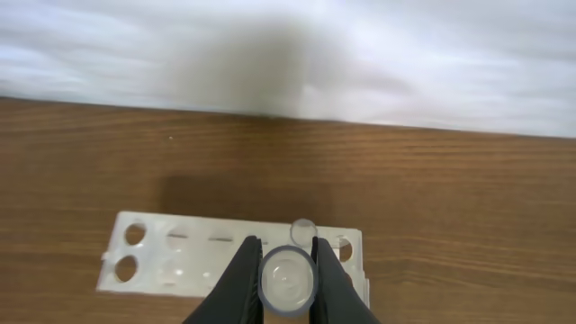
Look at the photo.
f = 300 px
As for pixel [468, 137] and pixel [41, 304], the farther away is pixel [468, 137].
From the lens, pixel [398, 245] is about 12.0 inches away.
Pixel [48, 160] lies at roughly 12.5 inches from the camera.
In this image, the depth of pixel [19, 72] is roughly 12.6 inches.
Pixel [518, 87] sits 11.8 inches from the camera.
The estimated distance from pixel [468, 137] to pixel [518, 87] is 3.1 inches.
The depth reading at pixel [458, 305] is 11.2 inches.
